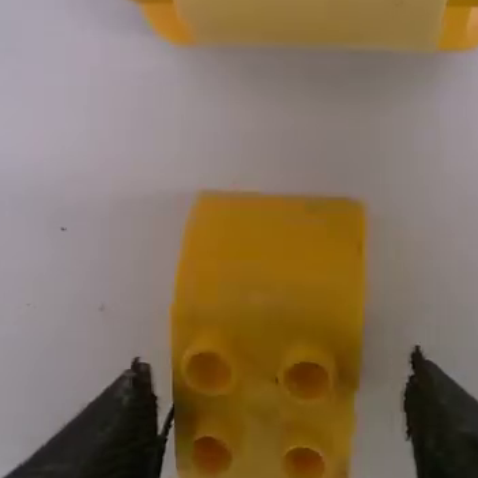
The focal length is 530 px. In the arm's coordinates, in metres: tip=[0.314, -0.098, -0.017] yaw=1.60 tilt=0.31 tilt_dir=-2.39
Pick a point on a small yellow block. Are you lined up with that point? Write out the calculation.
Small yellow block: pixel (268, 338)
Where the gripper would land: (275, 392)
Offset right in the image ≈ 0.001 m
Offset up in the image ≈ 0.016 m
Image right, in the arm's axes = (cos(yaw), sin(yaw)) = (cos(1.60), sin(1.60)) = (-0.029, 1.000)
Image up, in the arm's axes = (-sin(yaw), cos(yaw)) = (-1.000, -0.029)
Move = offset right × image right + offset up × image up = 0.001 × (-0.029, 1.000) + 0.016 × (-1.000, -0.029) = (-0.016, 0.001) m
New position = tip + move = (0.314, -0.098) + (-0.016, 0.001) = (0.298, -0.097) m
Length of the move = √((-0.016)² + 0.001²) = 0.016 m
Lined up (within 0.02 m)? 0.016 < 0.02, so yes
